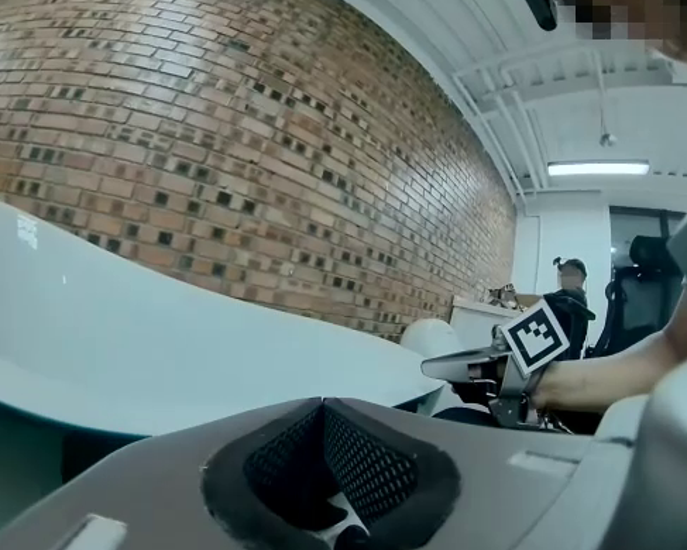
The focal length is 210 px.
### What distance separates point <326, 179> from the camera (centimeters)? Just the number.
85.9

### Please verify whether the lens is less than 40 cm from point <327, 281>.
no

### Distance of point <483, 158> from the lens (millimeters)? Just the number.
1958

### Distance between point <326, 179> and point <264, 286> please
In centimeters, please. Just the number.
51.2

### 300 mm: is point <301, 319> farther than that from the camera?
yes

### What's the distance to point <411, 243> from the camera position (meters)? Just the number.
1.230

